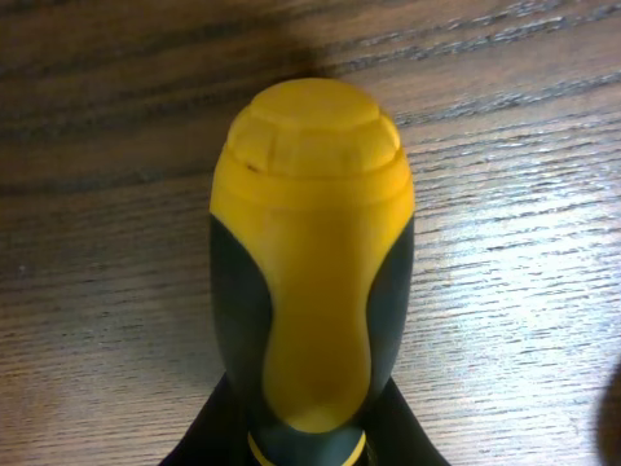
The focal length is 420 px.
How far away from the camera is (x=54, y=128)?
0.07 m

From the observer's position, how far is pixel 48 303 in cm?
8.7

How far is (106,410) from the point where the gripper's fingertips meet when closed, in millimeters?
51

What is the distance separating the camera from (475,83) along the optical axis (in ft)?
0.22

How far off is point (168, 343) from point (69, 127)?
0.05 m

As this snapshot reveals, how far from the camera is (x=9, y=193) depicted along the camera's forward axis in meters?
0.07

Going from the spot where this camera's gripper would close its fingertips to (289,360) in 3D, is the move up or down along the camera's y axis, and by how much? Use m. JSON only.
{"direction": "up", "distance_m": 0.016}

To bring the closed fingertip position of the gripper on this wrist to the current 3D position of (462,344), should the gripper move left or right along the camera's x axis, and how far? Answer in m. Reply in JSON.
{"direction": "right", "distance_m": 0.035}

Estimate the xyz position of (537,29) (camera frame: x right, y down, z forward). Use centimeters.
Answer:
(3.4, -3.1, 6.3)

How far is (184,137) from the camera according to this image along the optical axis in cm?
7.0

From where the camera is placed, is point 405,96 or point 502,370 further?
point 502,370

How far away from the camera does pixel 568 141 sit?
0.233 ft

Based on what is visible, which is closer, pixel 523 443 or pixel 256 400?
pixel 256 400

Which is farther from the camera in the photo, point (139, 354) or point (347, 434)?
point (139, 354)

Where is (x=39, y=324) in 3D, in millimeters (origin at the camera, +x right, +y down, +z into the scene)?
(-59, 20, 90)

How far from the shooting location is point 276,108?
0.06 metres

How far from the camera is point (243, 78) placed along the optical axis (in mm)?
66

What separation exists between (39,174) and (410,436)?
76 mm

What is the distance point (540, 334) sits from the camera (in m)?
0.09

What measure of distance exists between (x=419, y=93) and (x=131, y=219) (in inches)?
2.19

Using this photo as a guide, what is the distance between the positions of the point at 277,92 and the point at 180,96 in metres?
0.02

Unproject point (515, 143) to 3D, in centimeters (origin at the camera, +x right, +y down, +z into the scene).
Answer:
(3.5, -1.5, 7.1)

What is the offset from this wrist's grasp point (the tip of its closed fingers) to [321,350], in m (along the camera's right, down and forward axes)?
(0.003, -0.018, -0.036)

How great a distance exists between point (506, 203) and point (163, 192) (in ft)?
0.20

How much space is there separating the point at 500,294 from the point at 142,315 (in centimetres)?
7.4
